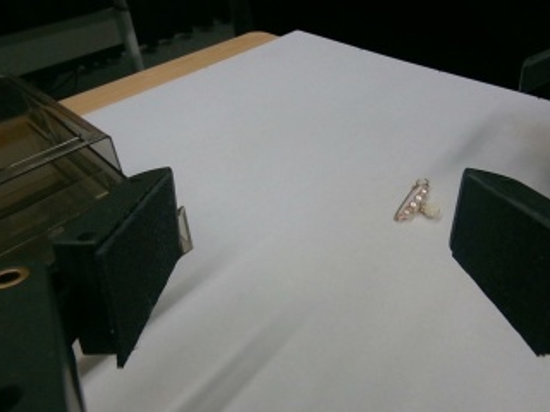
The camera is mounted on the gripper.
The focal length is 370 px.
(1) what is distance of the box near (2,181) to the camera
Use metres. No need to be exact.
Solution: 0.18
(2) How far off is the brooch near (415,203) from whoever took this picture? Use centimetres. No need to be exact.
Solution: 31
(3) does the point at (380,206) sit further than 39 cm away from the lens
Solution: No
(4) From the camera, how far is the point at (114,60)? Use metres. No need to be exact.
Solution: 2.11
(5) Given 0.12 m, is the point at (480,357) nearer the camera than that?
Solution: No
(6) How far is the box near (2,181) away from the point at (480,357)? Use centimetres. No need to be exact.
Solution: 27
